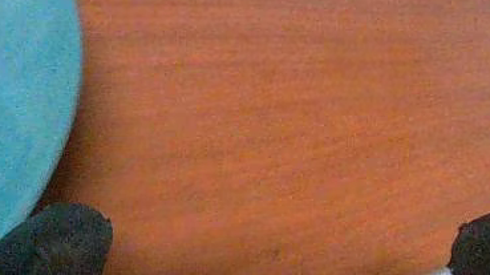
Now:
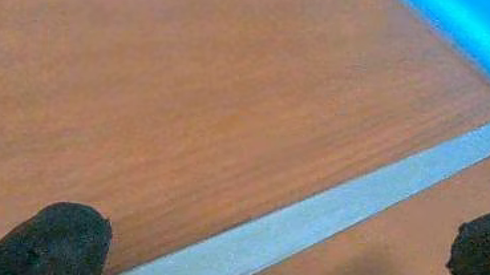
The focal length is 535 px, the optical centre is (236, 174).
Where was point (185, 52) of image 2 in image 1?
[343, 108]
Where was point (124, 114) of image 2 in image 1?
[296, 170]
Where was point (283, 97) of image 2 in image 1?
[435, 155]
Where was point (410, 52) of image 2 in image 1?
out of view
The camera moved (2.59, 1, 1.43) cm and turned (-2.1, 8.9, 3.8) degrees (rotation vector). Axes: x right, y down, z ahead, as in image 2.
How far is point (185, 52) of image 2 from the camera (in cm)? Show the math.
In image 1: (343, 108)
Lens distortion: small
Without the rotation = (343, 108) rotated by (2.1, -8.9, -3.8) degrees = (254, 85)
Shift in x = 254 - 185 = 69 px
Pixels from centre = 254 - 236 = 18 px
Depth = (focal length * move right - pixels from centre * move ahead) / shift = (535 * 2.59 - 18 * 1.43) / 69 = (1385.65 - 25.74) / 69 = 1359.91 / 69 = 19.7 cm
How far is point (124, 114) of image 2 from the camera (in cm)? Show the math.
In image 1: (296, 170)
Lens distortion: small
Without the rotation = (296, 170) rotated by (2.1, -8.9, -3.8) degrees = (212, 149)
Shift in x = 212 - 124 = 88 px
Pixels from centre = 212 - 236 = -24 px
Depth = (focal length * move right - pixels from centre * move ahead) / shift = (535 * 2.59 - (-24) * 1.43) / 88 = (1385.65 - (-34.32)) / 88 = 1419.97 / 88 = 16.1 cm
